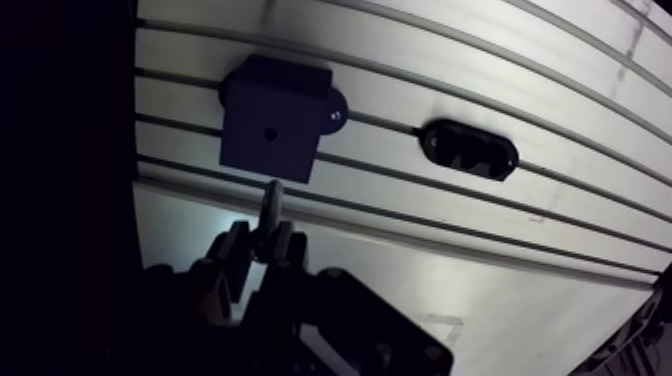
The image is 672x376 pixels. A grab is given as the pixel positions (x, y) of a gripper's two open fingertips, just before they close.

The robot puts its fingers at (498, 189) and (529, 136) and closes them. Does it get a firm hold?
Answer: No

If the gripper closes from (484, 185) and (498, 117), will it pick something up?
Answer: Yes

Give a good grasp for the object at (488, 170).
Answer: [[469, 183], [479, 114]]

